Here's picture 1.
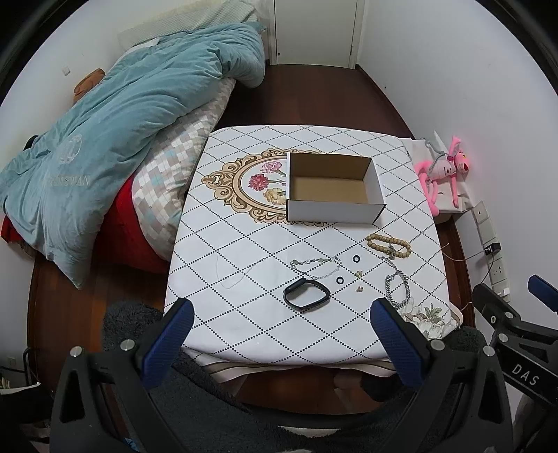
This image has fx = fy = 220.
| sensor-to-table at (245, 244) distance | 39.0cm |
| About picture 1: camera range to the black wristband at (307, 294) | 34.9cm |
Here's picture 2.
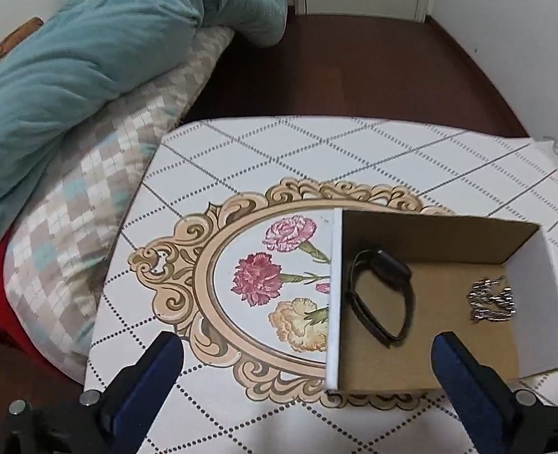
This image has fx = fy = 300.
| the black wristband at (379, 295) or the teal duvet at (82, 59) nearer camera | the black wristband |
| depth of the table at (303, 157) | 32.5cm |
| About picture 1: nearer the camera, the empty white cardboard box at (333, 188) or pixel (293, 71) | the empty white cardboard box at (333, 188) |
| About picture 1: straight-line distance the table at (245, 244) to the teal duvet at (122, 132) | 38.9cm |
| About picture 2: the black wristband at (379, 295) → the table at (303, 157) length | 17.1cm |
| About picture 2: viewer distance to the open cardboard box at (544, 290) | 16.2cm |
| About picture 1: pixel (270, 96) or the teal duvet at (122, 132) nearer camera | the teal duvet at (122, 132) |
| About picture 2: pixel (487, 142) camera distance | 32.1cm |
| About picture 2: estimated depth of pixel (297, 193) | 29.8cm |
